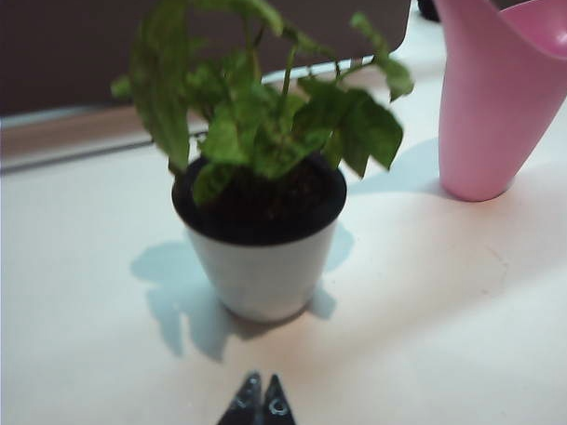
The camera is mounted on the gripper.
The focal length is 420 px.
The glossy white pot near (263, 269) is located 20.9 cm from the end effector's fingertips.
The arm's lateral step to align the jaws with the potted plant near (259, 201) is 2.9 cm left.
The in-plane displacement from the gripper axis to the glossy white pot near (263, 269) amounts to 2.3 cm left and 9.7 cm down.
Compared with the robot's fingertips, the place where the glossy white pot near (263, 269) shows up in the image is higher.
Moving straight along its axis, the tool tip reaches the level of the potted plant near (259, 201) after 22.5 cm.
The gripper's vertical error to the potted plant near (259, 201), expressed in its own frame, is 6.4 cm down.
